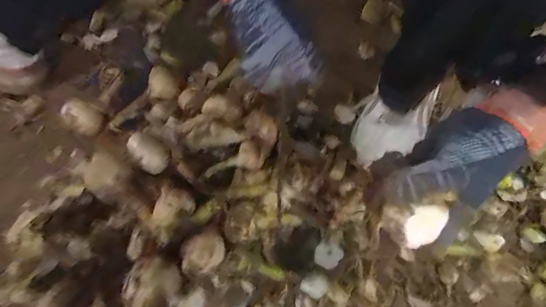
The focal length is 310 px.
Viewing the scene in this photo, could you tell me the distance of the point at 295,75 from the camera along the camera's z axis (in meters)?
0.27

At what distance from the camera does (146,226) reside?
39.4 cm

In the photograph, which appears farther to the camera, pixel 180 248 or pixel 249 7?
pixel 180 248

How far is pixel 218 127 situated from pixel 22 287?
33.1 cm

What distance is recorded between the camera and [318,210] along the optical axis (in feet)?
1.41

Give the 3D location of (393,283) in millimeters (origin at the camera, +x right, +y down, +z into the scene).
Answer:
(161, 173, 418)

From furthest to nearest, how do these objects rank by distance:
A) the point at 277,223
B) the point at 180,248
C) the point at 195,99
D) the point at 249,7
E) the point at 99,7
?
1. the point at 99,7
2. the point at 195,99
3. the point at 277,223
4. the point at 180,248
5. the point at 249,7

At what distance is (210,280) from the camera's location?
38.4 cm

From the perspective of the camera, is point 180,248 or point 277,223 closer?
point 180,248

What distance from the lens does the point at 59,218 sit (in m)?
0.40

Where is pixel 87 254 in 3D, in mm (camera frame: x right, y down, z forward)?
(-215, 117, 363)

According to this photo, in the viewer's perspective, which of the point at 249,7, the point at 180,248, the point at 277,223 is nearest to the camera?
the point at 249,7

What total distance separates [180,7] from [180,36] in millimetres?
56

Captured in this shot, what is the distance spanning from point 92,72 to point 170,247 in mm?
342

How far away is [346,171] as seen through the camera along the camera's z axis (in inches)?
17.34

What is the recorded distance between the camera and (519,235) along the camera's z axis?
1.467 ft

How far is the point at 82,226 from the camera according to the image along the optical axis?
0.40 metres

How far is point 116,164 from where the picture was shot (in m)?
0.39

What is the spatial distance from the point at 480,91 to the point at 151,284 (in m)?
0.38

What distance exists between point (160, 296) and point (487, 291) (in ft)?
1.35

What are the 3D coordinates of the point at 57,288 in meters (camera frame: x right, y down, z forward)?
(-0.260, 0.163, 0.379)

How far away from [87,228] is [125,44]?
1.082 feet
